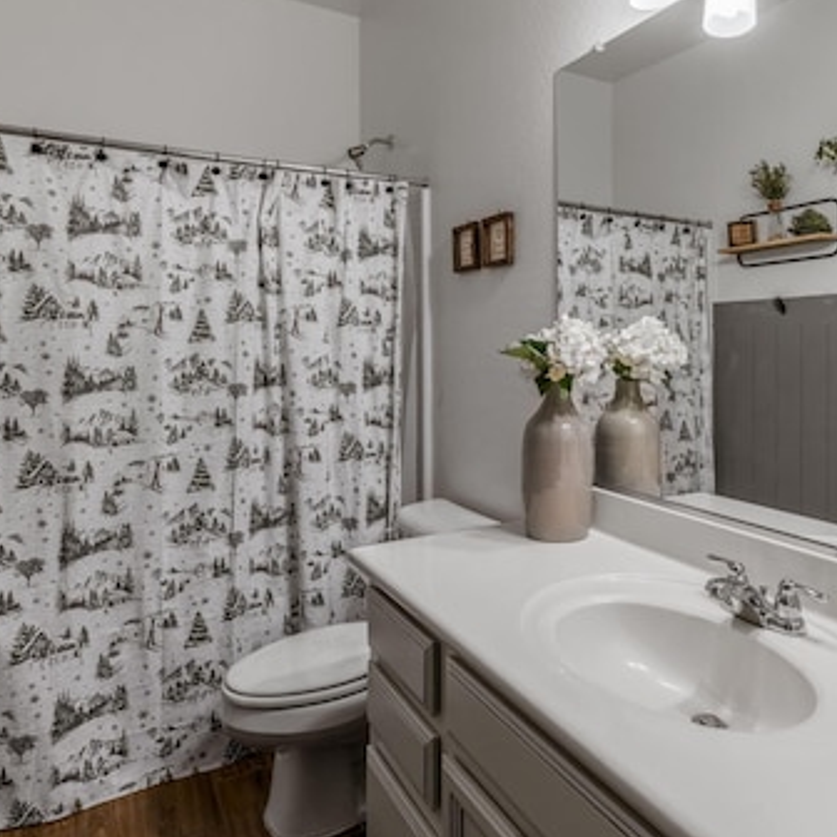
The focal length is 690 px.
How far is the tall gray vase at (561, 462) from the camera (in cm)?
150.8
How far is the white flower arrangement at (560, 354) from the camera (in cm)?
148.0
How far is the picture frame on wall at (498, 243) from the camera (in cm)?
194.8
